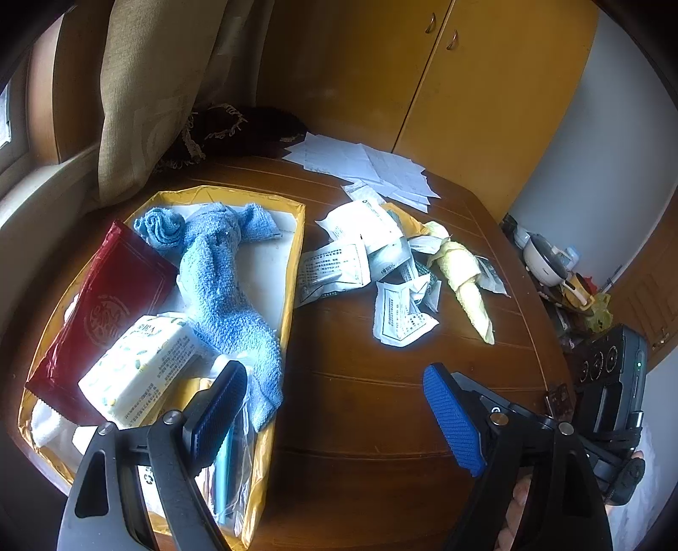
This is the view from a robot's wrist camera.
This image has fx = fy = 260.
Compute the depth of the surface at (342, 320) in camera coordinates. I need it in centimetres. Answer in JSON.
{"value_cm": 23.9}
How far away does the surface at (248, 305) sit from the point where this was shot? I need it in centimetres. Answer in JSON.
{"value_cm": 18.5}
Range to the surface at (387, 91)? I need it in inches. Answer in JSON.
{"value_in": 19.4}
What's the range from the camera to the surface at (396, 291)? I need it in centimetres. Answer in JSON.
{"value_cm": 25.3}
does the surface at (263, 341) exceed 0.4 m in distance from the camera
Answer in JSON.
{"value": false}
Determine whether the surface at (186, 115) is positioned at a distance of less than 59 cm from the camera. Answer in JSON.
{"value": true}
